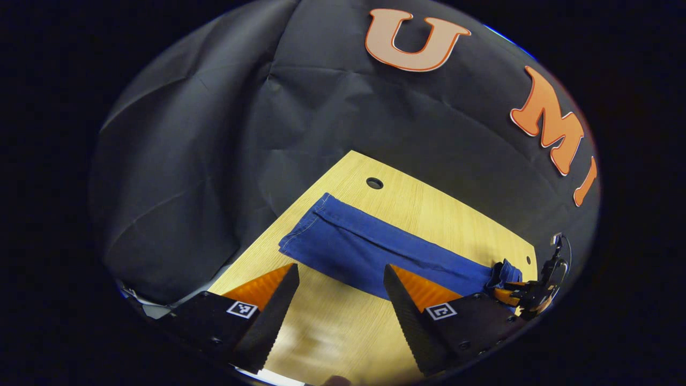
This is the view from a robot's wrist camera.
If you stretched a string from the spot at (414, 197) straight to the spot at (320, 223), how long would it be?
In the real scene, the spot at (414, 197) and the spot at (320, 223) are separated by 0.329 m, point to point.
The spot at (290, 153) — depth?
From where the picture was taken, the spot at (290, 153) is about 0.615 m away.
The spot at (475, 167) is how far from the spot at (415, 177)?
The spot at (415, 177) and the spot at (475, 167) sit about 0.231 m from each other.
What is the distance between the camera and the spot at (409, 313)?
The camera is separated from the spot at (409, 313) by 0.078 m.
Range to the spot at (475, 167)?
The depth of the spot at (475, 167) is 0.426 m.
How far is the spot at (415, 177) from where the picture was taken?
The depth of the spot at (415, 177) is 0.592 m.
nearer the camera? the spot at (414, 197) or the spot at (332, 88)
Of the two, the spot at (414, 197) and the spot at (332, 88), the one nearest the camera is the spot at (332, 88).
